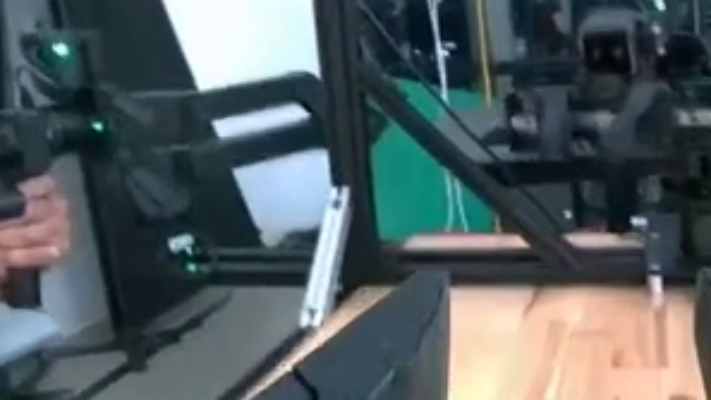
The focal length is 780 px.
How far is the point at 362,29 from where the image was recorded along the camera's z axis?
0.768m

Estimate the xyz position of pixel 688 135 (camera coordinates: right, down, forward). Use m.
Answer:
(0.255, -0.049, 0.562)

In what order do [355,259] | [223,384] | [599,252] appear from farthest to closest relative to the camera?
[355,259], [599,252], [223,384]

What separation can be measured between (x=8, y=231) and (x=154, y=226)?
24.1 centimetres

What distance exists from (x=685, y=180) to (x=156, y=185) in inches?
22.43

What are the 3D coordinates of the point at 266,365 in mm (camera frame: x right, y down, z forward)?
(-68, 135, 671)

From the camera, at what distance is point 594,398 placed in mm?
532

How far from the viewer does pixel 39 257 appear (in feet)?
2.242

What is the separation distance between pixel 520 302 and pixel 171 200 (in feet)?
1.380

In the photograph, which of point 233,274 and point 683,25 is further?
point 233,274

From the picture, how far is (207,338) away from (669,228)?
0.450 meters

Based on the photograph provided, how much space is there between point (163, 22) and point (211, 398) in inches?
96.25

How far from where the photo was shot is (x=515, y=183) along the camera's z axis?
30.24 inches

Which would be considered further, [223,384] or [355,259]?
[355,259]

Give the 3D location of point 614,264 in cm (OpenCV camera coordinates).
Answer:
(25.5, 6.5, 74.1)

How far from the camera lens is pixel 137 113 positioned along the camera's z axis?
2.981ft

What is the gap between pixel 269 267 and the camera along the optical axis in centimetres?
88.9

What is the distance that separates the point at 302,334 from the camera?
72.9 centimetres

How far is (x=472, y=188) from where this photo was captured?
2.532 ft

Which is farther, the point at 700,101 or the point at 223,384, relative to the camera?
the point at 223,384

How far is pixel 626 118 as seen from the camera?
0.572 metres

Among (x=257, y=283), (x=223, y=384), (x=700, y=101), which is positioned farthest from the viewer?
(x=257, y=283)

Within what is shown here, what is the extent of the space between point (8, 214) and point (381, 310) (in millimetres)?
648
